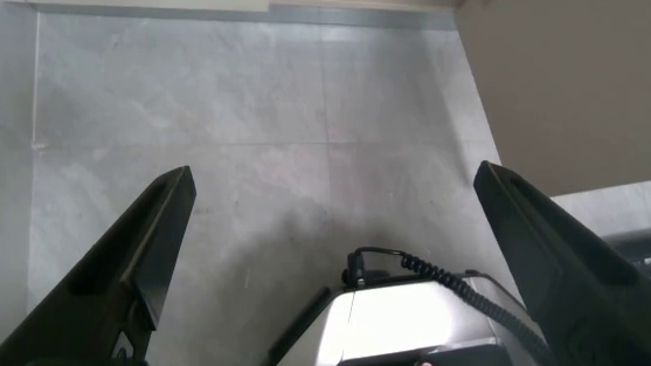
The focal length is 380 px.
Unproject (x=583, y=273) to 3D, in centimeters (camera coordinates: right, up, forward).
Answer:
(5.6, -1.9, 8.4)

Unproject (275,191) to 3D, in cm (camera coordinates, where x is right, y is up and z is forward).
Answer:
(-9.8, -1.6, 73.4)

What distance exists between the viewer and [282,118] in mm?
761

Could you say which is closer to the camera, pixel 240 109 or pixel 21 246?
pixel 21 246

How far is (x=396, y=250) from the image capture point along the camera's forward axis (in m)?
0.77

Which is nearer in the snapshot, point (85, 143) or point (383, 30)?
point (85, 143)

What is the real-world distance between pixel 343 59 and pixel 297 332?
552mm

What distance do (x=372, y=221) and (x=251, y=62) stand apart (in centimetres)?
39.6

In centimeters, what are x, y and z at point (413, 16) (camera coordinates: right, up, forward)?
(16.6, 31.6, 74.5)

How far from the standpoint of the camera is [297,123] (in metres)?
0.77

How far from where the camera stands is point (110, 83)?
27.23 inches

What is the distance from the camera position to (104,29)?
70.2 centimetres

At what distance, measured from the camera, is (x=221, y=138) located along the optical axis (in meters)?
0.73

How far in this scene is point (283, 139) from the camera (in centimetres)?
75.5

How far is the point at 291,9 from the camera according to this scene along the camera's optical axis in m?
0.68

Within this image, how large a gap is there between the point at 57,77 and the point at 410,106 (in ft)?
2.24

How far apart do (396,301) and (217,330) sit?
0.35 m

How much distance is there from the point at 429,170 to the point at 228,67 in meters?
0.46

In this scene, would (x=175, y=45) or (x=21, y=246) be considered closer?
(x=21, y=246)

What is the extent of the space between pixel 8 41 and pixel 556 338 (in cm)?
79.5

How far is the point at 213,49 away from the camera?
746 mm
